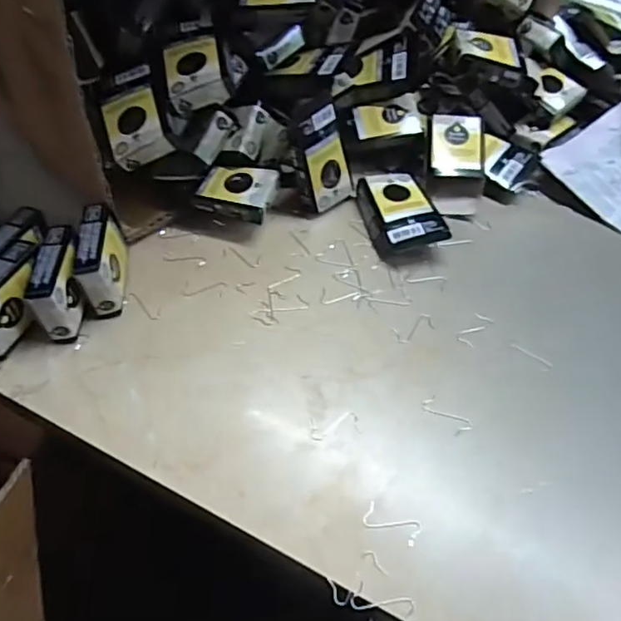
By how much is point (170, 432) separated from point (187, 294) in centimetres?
12.3

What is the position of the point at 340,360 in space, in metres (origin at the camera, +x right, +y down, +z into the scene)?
(0.023, 0.038, 0.437)

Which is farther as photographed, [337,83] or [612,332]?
[337,83]

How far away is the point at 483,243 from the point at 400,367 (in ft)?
0.533

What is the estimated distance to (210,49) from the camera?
0.468 meters

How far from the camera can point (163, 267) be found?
0.487 metres

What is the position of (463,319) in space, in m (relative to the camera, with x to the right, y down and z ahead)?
(0.125, 0.008, 0.468)

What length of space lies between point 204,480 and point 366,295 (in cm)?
19.9

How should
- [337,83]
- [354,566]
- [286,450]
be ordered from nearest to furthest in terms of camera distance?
1. [354,566]
2. [286,450]
3. [337,83]

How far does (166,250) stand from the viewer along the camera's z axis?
50.1cm

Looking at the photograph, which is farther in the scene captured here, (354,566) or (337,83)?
(337,83)

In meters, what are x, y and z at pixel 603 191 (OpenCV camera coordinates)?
(0.279, -0.114, 0.548)

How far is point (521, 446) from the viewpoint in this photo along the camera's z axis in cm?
40.1

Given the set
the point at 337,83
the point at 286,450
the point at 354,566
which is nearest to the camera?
the point at 354,566

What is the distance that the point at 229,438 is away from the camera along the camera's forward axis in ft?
1.295

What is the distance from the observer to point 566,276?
0.506m

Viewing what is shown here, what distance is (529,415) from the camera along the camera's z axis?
41.8cm

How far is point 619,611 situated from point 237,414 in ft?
0.871

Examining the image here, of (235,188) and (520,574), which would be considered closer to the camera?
(520,574)

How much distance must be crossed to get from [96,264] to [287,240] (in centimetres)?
17.2

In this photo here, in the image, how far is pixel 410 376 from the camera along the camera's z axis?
0.433 metres

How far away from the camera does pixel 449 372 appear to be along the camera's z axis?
43.8cm

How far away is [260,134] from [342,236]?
0.119m
